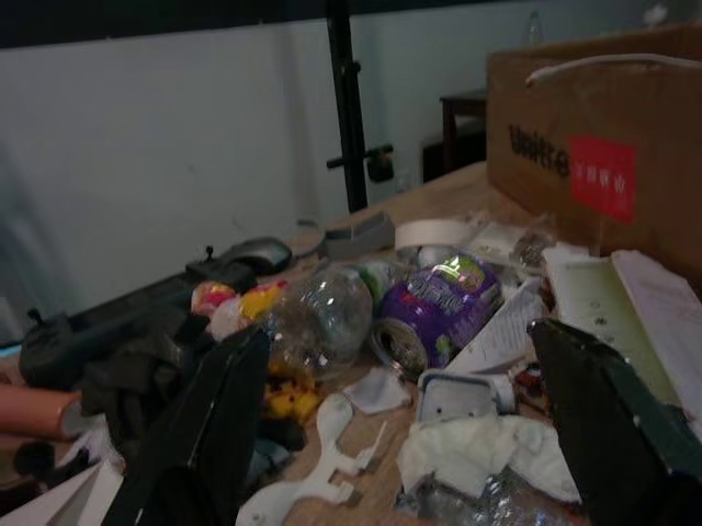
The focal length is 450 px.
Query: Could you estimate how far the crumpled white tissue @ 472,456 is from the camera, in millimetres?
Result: 216
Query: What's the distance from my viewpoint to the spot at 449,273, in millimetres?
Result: 332
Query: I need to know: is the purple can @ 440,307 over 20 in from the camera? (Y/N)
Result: N
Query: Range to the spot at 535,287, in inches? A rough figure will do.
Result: 12
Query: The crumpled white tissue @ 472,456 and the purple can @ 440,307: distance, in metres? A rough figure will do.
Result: 0.11
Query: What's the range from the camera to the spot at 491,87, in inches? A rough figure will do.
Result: 24
